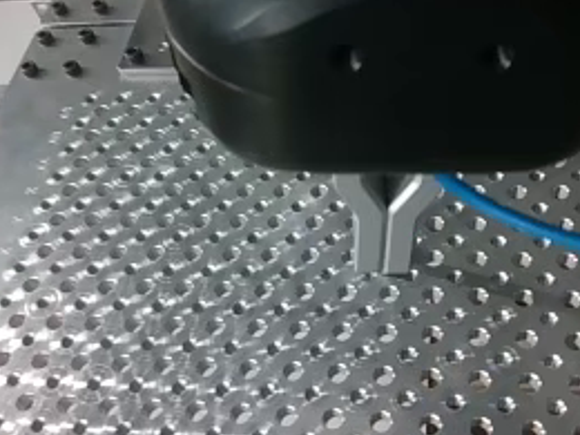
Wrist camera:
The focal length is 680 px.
Give me the depth of the surface at 81,155. Give it in centimetres.
39.9 cm.
Quick one: the surface at 402,382 nearer the lens than the surface at 30,159?
Yes.
What's the straight distance from the surface at 47,422 over to the surface at 402,382 in centimetres?
15.7 cm.
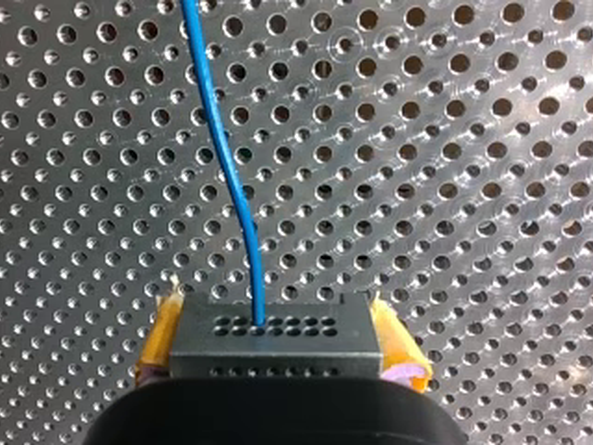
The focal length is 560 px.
Give me the depth of the surface at 295,43. Give it in centimetres.
25.6 cm.
Quick one: the surface at 365,110 nearer the lens than the surface at 269,356?
No.
What's the straight distance from the surface at 365,110 over to the surface at 564,112 in centimetres?
8.7 cm.
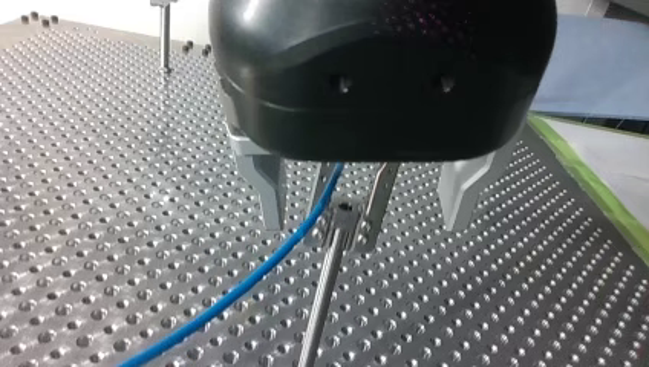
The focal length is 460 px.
Give me the depth of the surface at 524,294. Give it in centimetres.
37.0 cm.
Quick one: the surface at 342,193 nearer the lens than the surface at 37,51?
Yes.
What's the straight distance from the surface at 147,149 over to the surface at 37,51 in centimetres?
30.0 cm.
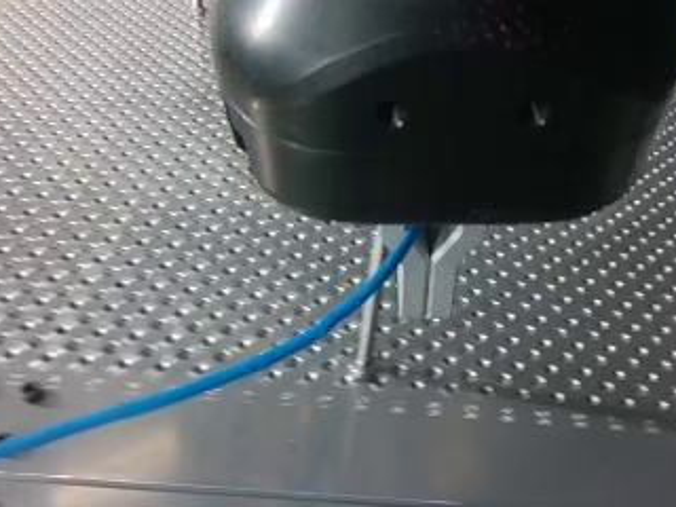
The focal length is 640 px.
Give me the depth of the surface at 220,159. Give it in centimetres.
51.0 cm.
Quick one: the surface at 81,180 nearer the lens than the surface at 186,104?
Yes.
What's the straight distance from the surface at 320,442 over to the surface at 328,231 in centimetres?
17.0 cm.
